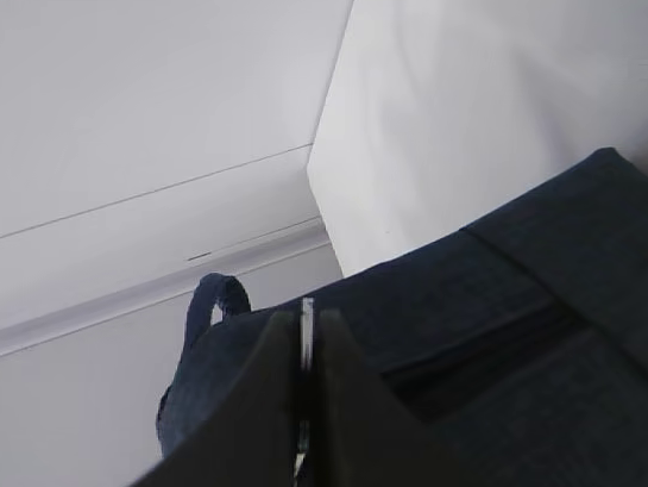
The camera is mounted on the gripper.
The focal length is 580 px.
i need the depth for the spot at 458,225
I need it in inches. About 16.2 inches.
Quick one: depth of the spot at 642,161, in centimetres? About 22.8 centimetres.
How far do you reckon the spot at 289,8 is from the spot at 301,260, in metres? About 0.696 metres.
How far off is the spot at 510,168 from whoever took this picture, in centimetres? About 32.1 centimetres.
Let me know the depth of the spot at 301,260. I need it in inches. About 43.4 inches.
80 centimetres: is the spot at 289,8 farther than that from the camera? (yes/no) No.
